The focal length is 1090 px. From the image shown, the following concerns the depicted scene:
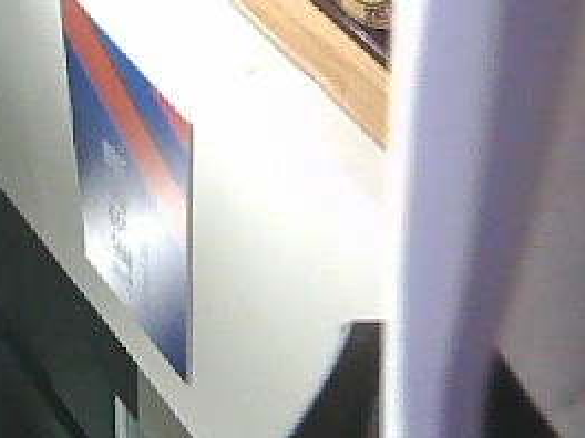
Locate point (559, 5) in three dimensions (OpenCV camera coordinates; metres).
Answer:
(0.053, -0.042, 0.212)

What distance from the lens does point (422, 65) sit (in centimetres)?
9.8

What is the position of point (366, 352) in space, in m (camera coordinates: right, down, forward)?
(0.007, 0.013, 0.107)

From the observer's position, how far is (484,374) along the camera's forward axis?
108 millimetres

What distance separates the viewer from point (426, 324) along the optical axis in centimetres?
10.6

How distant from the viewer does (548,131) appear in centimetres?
23.9

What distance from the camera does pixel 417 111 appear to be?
10.0cm

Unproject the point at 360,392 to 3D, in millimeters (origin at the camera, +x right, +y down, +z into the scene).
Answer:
(6, 15, 99)

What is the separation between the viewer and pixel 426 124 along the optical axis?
10.2 centimetres

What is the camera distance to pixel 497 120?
17.1 centimetres

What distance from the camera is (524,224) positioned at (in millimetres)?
236

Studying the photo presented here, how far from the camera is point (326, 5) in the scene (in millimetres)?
1008
